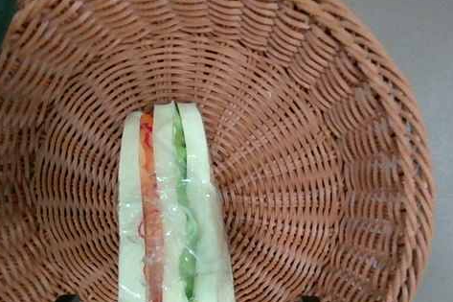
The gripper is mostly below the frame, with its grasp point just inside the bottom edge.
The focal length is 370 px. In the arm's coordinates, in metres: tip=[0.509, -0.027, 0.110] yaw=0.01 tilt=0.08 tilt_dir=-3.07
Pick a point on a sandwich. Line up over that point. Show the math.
Sandwich: pixel (171, 249)
Spot straight below the gripper: (192, 301)
Error right in the image: about -0.011 m
Error up in the image: about 0.018 m
Image right, in the arm's axes = (cos(yaw), sin(yaw)) = (cos(0.01), sin(0.01)) = (1.000, 0.010)
Image up, in the arm's axes = (-sin(yaw), cos(yaw)) = (-0.010, 1.000)
Move = error right * image right + error up * image up = -0.011 * (1.000, 0.010) + 0.018 * (-0.010, 1.000) = (-0.011, 0.018) m
Goal = tip + move = (0.509, -0.027) + (-0.011, 0.018) = (0.498, -0.009) m
Distance to move = sqrt((-0.011)^2 + 0.018^2) = 0.021 m
Already lined up (within 0.02 m)? 0.021 >= 0.02, so no
